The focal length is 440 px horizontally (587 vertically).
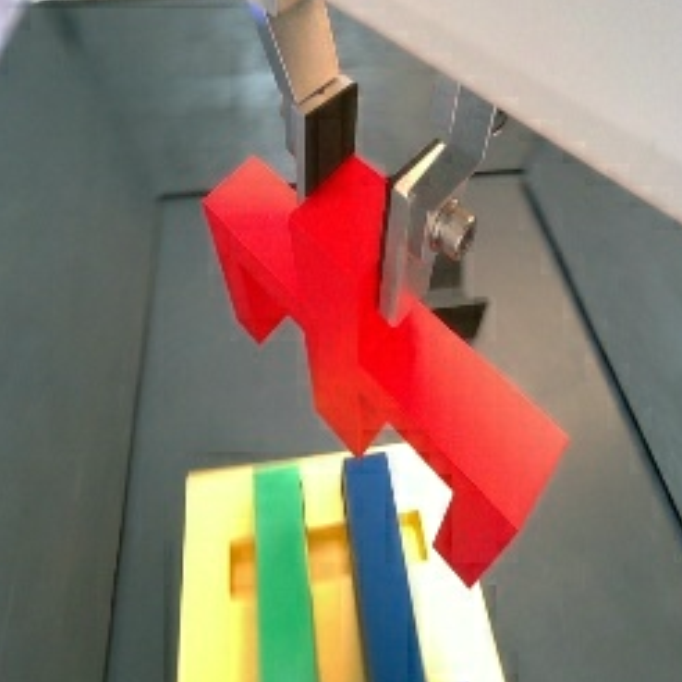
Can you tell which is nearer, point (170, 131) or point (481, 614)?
point (481, 614)

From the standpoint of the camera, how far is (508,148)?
70.2 cm

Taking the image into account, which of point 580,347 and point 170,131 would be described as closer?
point 580,347

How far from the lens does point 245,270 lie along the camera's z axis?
0.211 meters

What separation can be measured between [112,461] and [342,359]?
339 mm

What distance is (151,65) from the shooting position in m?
0.591

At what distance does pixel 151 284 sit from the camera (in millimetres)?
541

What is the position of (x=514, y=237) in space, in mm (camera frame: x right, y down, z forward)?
(241, -109, 608)

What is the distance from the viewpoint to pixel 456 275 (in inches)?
21.69

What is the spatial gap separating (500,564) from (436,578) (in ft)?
0.311

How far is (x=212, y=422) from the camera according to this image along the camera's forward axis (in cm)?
45.6

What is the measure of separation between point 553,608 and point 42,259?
1.787 feet

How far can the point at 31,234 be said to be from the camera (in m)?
0.425

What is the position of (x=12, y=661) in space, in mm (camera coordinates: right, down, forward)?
(-231, 169, 297)

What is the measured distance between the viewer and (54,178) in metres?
0.471

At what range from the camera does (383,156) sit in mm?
646

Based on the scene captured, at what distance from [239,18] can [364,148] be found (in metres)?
0.219

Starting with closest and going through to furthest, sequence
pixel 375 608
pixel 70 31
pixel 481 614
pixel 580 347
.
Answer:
pixel 375 608 → pixel 481 614 → pixel 580 347 → pixel 70 31

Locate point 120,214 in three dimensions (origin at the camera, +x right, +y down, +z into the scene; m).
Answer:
(-0.276, -0.119, 0.536)

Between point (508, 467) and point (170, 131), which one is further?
point (170, 131)

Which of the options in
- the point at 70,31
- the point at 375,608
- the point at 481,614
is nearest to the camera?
the point at 375,608

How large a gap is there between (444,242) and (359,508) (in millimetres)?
250

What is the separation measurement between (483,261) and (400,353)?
46.4cm
